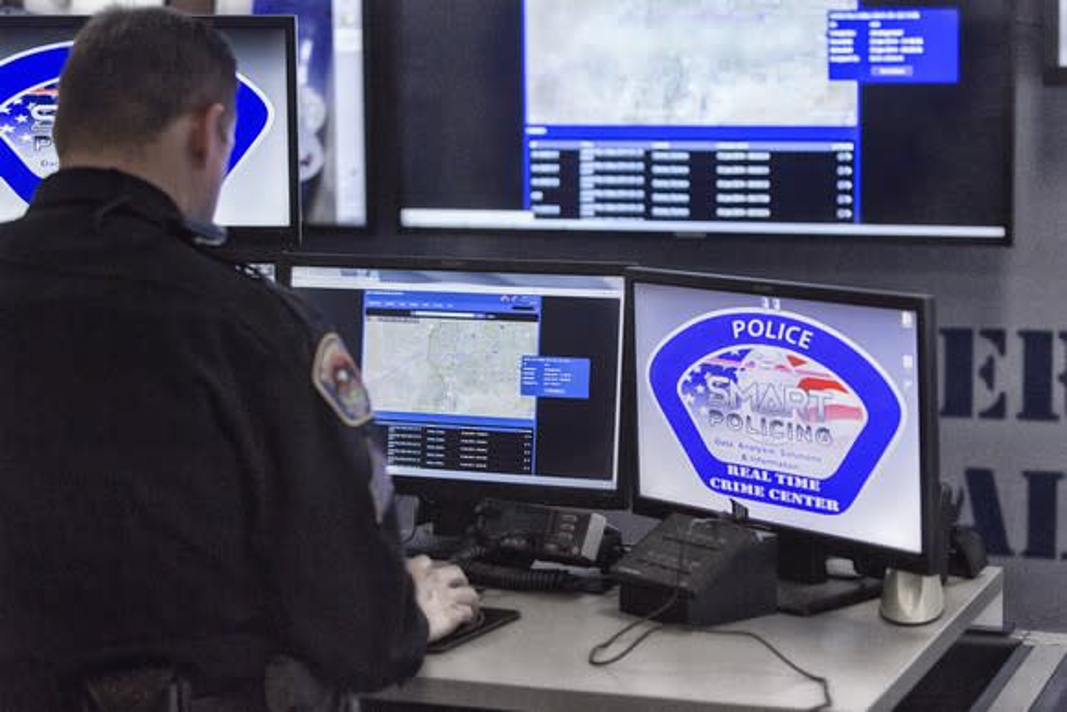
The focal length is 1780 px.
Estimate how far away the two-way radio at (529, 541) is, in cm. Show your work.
Edge pixels: (462, 541), (619, 559)
Actual span across the line of sight ≈ 22.9 cm
Apparent span = sqrt((619 - 462)^2 + (559 - 541)^2) = 158 px
Distance = focal length * actual span / apparent span = 1780 * 22.9 / 158 = 258.0 cm
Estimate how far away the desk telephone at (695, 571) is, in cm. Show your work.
Edge pixels: (614, 570), (776, 571)
Actual span across the line of sight ≈ 21.6 cm
Apparent span = sqrt((776 - 614)^2 + (571 - 570)^2) = 162 px
Distance = focal length * actual span / apparent span = 1780 * 21.6 / 162 = 237.3 cm
